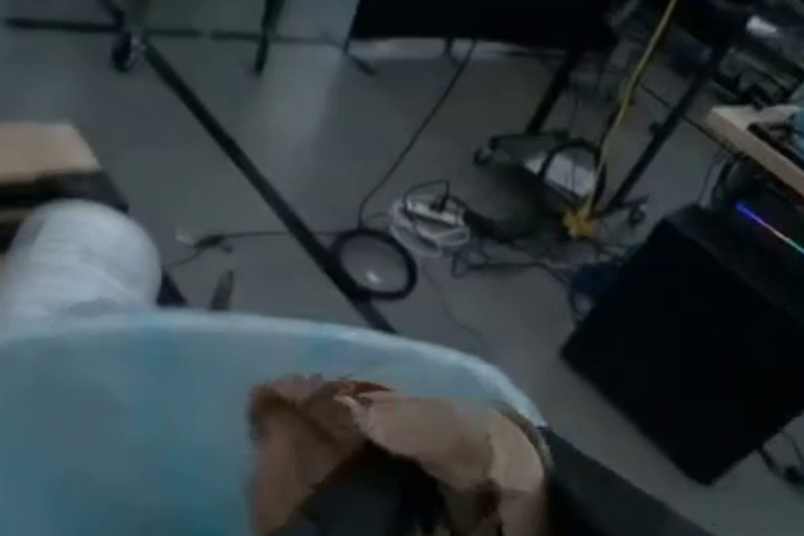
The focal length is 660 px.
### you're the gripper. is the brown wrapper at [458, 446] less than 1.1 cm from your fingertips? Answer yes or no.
no

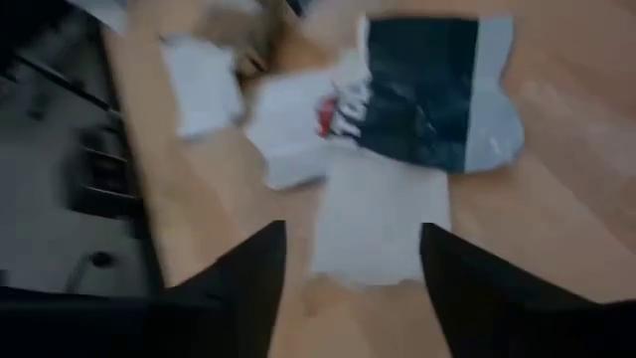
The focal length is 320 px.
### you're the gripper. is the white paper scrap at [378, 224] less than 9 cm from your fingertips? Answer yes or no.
yes

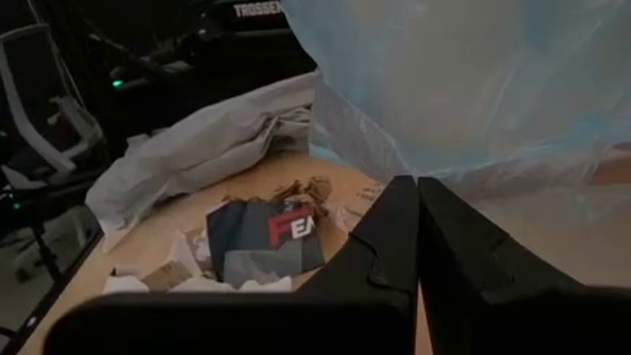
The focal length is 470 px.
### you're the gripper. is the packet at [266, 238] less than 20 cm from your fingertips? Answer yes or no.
no

